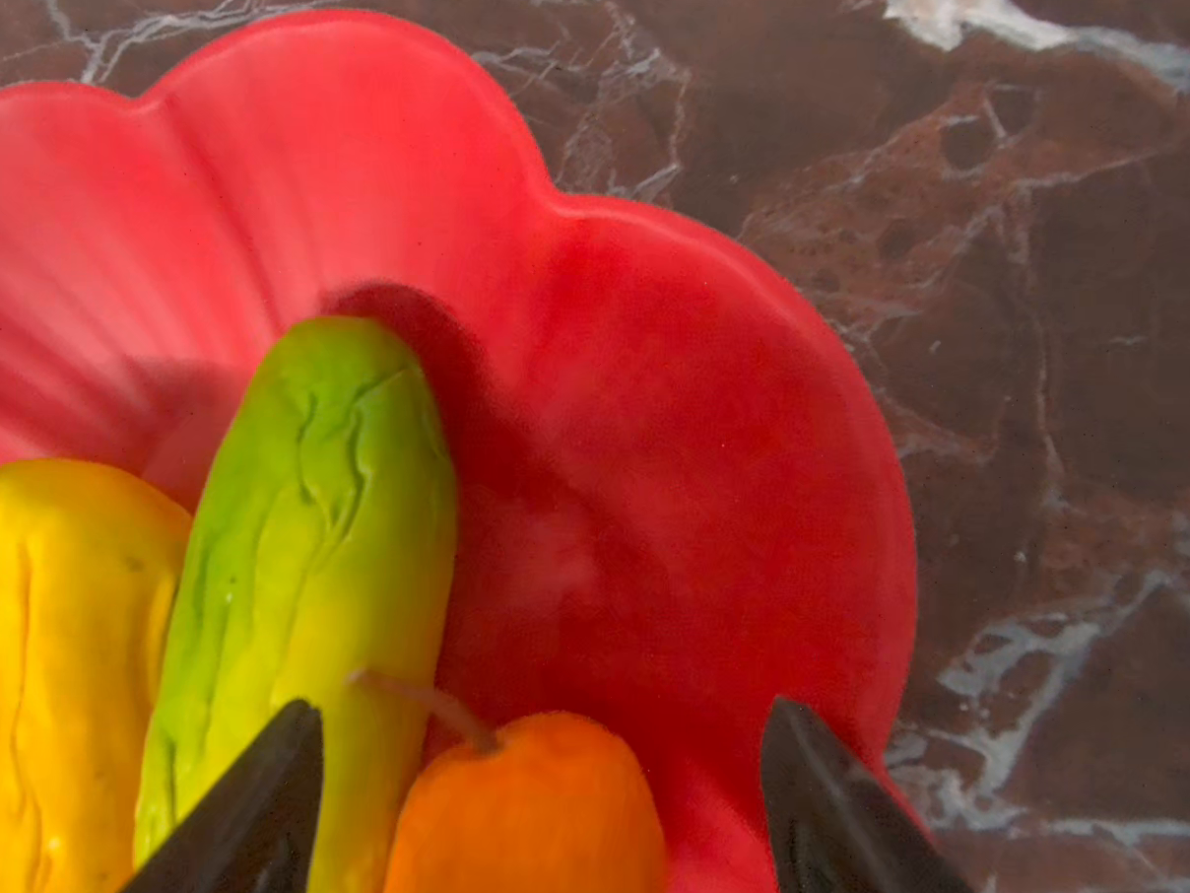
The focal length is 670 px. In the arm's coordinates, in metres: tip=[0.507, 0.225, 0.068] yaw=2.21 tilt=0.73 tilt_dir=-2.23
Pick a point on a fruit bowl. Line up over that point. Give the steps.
Fruit bowl: pixel (331, 93)
Spot straight below the gripper: (579, 662)
Gap right in the picture ≈ -0.038 m
Gap up in the picture ≈ 0.101 m
Picture right, in the arm's axes = (cos(yaw), sin(yaw)) = (cos(2.21), sin(2.21)) = (-0.597, 0.803)
Picture up, in the arm's axes = (-sin(yaw), cos(yaw)) = (-0.803, -0.597)
Move = gap right * picture right + gap up * picture up = -0.038 * (-0.597, 0.803) + 0.101 * (-0.803, -0.597) = (-0.058, -0.091) m
Goal = tip + move = (0.507, 0.225) + (-0.058, -0.091) = (0.449, 0.134) m
Length of the move = sqrt((-0.058)^2 + (-0.091)^2) = 0.108 m
Lined up to begin with (within 0.02 m)? 0.108 >= 0.02, so no
